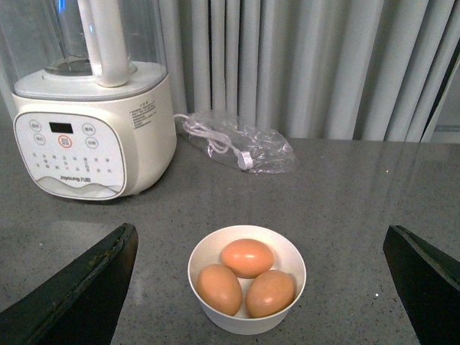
Quick check: fingertips to the white bowl located at <246, 323>, along the approach axis, how far?
1) 4 cm 2) 8 cm 3) 17 cm
2)

Seen from my wrist camera, is the white bowl located at <246, 323> above or below my line, and how far?
1) up: 18 cm 2) down: 18 cm
2)

